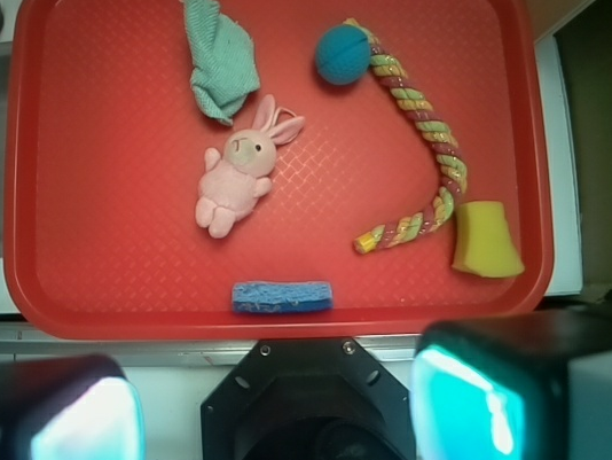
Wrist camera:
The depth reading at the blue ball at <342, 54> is 10.6in.
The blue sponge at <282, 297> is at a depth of 10.2in.
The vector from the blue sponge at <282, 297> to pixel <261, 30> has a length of 8.3in.
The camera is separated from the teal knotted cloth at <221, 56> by 10.0in.
